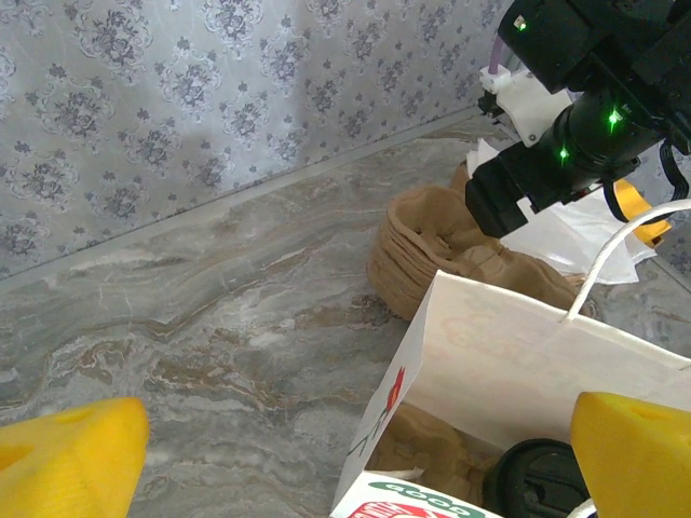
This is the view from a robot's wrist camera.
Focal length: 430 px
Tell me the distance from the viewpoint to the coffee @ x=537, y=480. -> That's 11.4 inches.
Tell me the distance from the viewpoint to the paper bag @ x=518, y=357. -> That's 10.5 inches.
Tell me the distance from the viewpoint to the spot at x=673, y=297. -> That's 22.4 inches.
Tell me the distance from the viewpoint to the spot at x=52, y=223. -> That's 19.1 inches.
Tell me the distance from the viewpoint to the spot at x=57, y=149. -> That's 16.9 inches.
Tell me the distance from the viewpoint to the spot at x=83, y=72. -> That's 15.4 inches.
